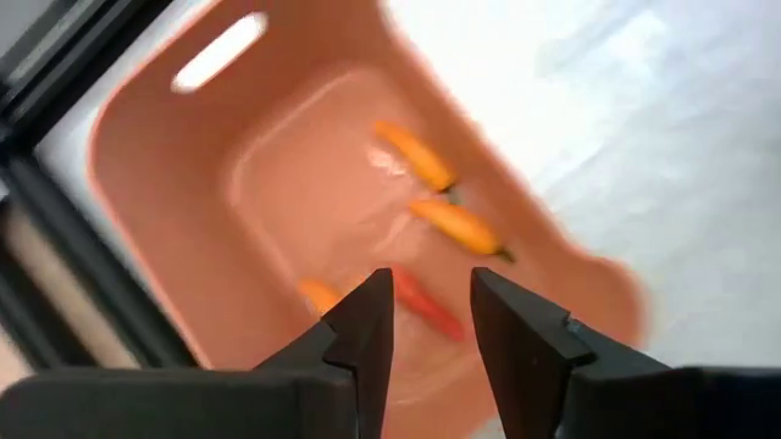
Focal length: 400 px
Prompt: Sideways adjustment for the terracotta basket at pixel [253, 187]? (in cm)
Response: Compared with the fingertips, the terracotta basket at pixel [253, 187] sits off to the side by 9.3 cm left.

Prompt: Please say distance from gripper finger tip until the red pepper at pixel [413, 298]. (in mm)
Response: The red pepper at pixel [413, 298] is located 103 mm from the end effector's fingertips.

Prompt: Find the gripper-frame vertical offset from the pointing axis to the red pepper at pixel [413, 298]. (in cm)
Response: The up/down move of the end effector in its own frame that lines it up with the red pepper at pixel [413, 298] is 5.4 cm down.

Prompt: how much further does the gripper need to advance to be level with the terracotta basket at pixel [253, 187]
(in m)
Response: The gripper's remaining advance to be level with the terracotta basket at pixel [253, 187] is 0.129 m.

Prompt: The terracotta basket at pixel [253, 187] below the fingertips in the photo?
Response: No.

